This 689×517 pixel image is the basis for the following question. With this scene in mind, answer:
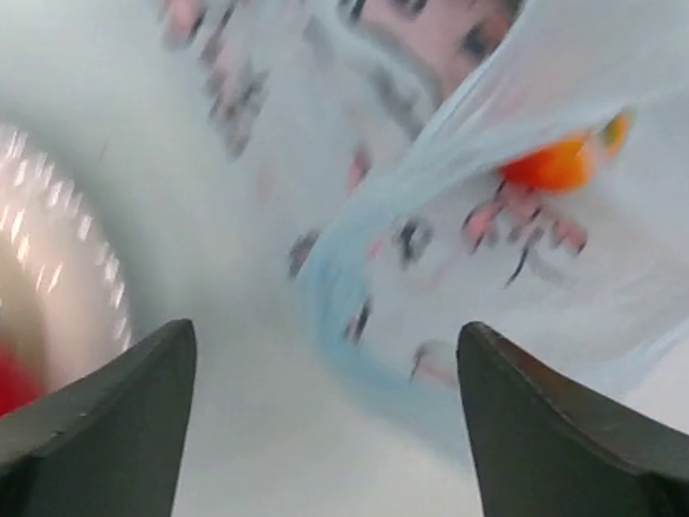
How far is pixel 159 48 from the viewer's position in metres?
0.31

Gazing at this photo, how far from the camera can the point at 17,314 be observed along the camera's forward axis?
10.15 inches

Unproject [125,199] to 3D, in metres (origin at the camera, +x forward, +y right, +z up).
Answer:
(0.298, -0.102, 0.028)

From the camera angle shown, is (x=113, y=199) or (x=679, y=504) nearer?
(x=679, y=504)

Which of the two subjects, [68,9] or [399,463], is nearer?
[68,9]

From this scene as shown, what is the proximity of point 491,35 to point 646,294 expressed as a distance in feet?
0.60

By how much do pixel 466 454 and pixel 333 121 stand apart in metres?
0.19

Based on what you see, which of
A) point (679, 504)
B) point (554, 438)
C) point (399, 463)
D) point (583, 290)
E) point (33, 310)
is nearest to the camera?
point (679, 504)

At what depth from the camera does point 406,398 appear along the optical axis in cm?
34.0

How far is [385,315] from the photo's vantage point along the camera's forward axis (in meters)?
0.34

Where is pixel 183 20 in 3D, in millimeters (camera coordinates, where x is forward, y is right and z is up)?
(316, -80, 117)

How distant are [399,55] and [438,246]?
10.6 centimetres

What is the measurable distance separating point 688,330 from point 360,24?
0.28 metres

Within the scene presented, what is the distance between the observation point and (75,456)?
0.269 feet

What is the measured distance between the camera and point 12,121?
28.3 centimetres

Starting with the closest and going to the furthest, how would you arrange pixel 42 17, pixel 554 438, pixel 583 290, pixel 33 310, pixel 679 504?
pixel 679 504, pixel 554 438, pixel 33 310, pixel 42 17, pixel 583 290

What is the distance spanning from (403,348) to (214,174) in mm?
130

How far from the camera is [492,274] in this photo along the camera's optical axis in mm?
365

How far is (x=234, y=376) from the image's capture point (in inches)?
12.16

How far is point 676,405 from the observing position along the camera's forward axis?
0.41 metres

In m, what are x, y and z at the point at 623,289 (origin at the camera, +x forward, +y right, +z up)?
(0.400, 0.168, -0.018)

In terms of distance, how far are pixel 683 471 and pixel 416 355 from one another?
27.6 cm

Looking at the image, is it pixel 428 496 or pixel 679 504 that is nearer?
pixel 679 504
